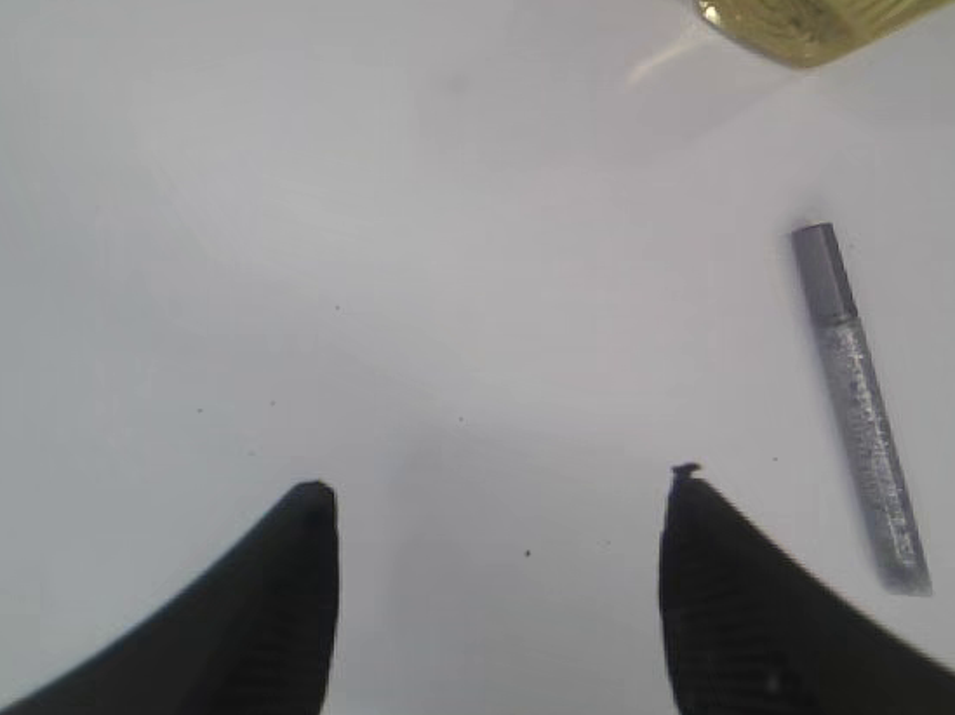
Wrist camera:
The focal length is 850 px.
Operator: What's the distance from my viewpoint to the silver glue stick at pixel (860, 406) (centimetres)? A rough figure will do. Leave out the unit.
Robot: 28
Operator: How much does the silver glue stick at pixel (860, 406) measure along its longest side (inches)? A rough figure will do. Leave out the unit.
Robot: 5
